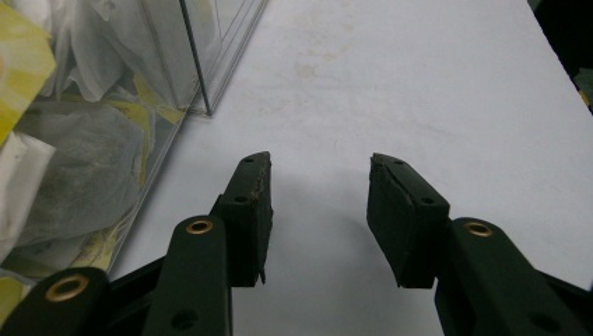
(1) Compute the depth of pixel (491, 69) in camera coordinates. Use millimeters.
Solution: 172 mm
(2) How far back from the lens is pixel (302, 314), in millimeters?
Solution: 98 mm
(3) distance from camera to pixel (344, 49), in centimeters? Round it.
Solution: 17 cm
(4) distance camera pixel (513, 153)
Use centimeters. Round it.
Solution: 14 cm
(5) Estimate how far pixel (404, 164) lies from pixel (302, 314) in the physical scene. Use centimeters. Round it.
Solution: 6 cm
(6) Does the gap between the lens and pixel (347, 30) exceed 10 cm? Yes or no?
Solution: Yes
